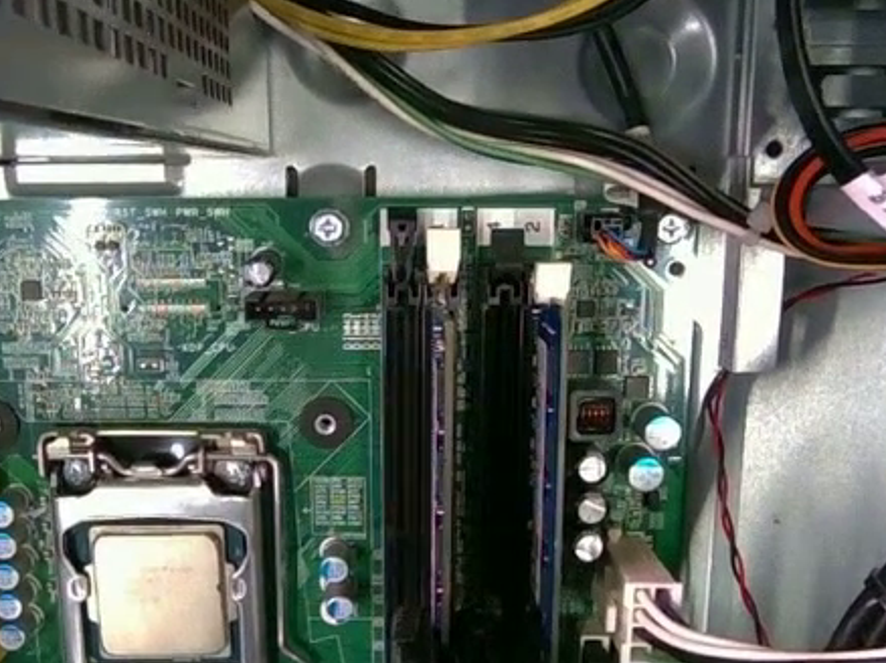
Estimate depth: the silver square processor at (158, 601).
Approximately 18.1 cm.

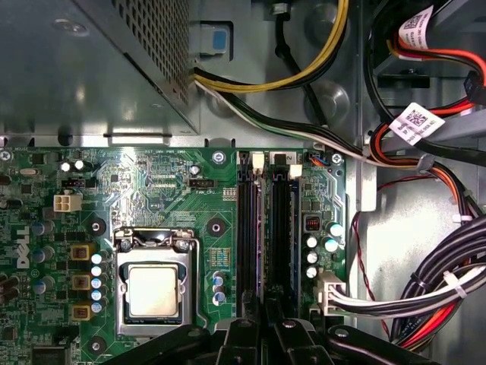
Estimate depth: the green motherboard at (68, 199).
Approximately 18.1 cm.

